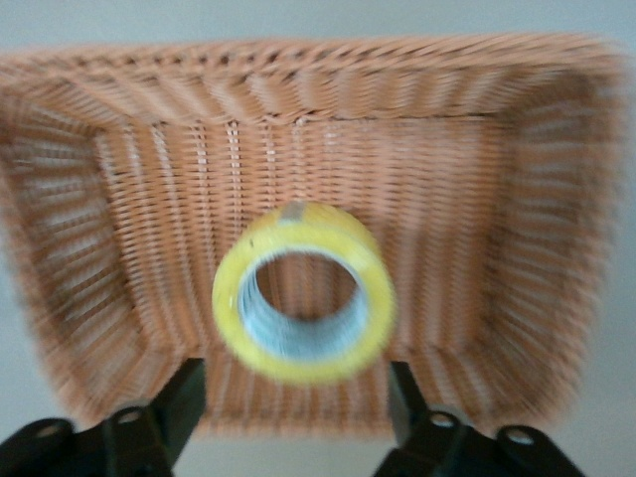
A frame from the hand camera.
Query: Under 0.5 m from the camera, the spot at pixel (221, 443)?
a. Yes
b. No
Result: a
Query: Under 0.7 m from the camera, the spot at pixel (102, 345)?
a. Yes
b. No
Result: a
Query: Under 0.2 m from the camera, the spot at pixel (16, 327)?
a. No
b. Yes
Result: a
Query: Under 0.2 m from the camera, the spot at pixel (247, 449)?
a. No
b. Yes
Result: a
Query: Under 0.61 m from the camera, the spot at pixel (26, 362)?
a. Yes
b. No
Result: a
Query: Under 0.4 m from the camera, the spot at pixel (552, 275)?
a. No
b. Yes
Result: b
